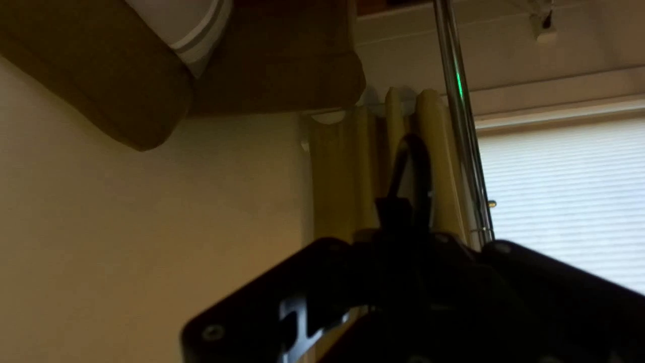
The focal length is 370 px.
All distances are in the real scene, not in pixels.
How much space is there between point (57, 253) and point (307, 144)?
0.878 m

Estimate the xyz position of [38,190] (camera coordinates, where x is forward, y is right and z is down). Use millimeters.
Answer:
(1036, -804, 22)

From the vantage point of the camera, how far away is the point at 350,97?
1.295m

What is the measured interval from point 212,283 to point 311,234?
0.448 meters

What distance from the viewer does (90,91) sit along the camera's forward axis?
1.051 m

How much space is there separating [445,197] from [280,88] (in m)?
0.641

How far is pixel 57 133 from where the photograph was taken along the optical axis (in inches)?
43.68

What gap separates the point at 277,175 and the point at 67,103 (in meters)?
0.742

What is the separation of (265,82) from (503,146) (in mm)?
884

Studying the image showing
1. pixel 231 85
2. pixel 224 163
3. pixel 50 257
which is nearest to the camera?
pixel 50 257

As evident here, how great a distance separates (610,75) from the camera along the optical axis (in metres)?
1.372

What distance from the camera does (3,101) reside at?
3.144 ft

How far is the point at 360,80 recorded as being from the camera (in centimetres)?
129.3

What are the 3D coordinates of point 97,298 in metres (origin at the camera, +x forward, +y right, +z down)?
(1.192, -0.735, 0.371)

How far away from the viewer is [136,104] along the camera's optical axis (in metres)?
1.159

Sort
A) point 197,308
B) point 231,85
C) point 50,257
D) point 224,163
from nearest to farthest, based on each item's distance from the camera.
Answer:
point 50,257, point 231,85, point 197,308, point 224,163

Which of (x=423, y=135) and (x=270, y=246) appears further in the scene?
(x=270, y=246)

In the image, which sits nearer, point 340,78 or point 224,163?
point 340,78

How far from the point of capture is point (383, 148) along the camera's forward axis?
1.286 m

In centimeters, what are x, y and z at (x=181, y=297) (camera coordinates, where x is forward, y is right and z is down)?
(138.6, -54.0, 43.0)

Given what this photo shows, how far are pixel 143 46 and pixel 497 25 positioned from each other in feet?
4.718

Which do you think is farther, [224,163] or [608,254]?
[224,163]

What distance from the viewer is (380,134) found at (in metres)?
1.326
